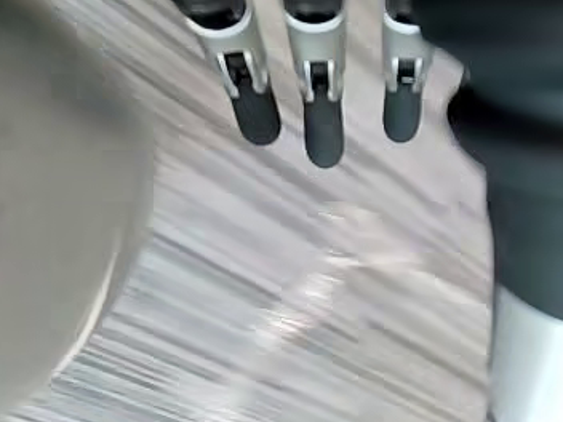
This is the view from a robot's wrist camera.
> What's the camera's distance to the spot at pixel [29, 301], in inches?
6.9 in
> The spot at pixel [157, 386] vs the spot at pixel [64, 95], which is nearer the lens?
the spot at pixel [64, 95]
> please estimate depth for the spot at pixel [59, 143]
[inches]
7.0 in
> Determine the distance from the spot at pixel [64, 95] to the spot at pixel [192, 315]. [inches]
17.0 in
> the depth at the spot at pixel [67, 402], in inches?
21.3 in
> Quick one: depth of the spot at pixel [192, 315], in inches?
23.0 in
